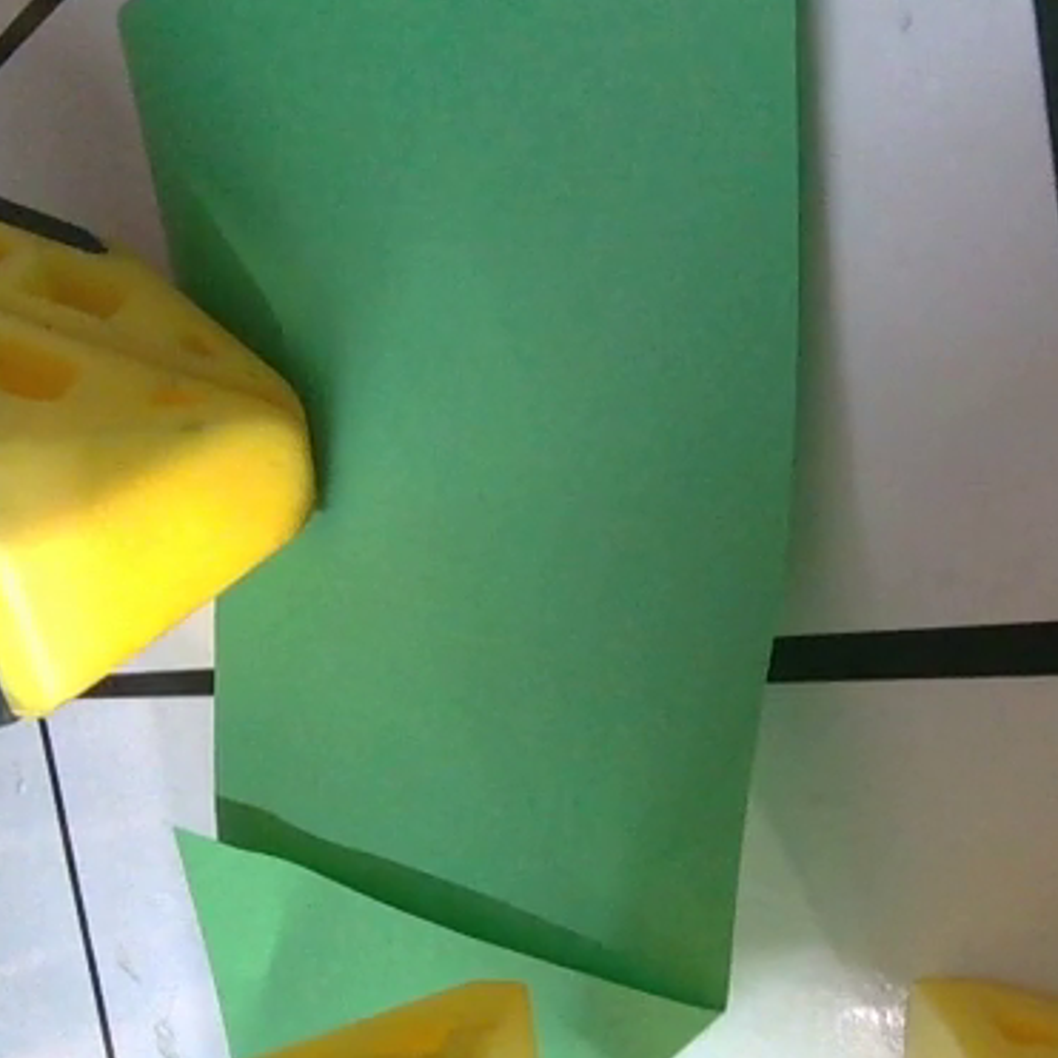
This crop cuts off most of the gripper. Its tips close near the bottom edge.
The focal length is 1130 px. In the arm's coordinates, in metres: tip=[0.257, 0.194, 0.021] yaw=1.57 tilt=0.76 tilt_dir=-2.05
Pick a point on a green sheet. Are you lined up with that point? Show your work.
Green sheet: pixel (474, 163)
Where the gripper would land if lowered vertically: (795, 986)
Error right in the picture ≈ -0.034 m
Error up in the picture ≈ 0.076 m
Picture right, in the arm's axes = (cos(yaw), sin(yaw)) = (cos(1.57), sin(1.57)) = (0.001, 1.000)
Picture up, in the arm's axes = (-sin(yaw), cos(yaw)) = (-1.000, 0.001)
Move = error right × picture right + error up × picture up = -0.034 × (0.001, 1.000) + 0.076 × (-1.000, 0.001) = (-0.076, -0.034) m
Target = tip + move = (0.257, 0.194) + (-0.076, -0.034) = (0.181, 0.160) m
Distance to move = √((-0.076)² + (-0.034)²) = 0.083 m
Lined up (within 0.02 m)? 0.083 ≥ 0.02, so no
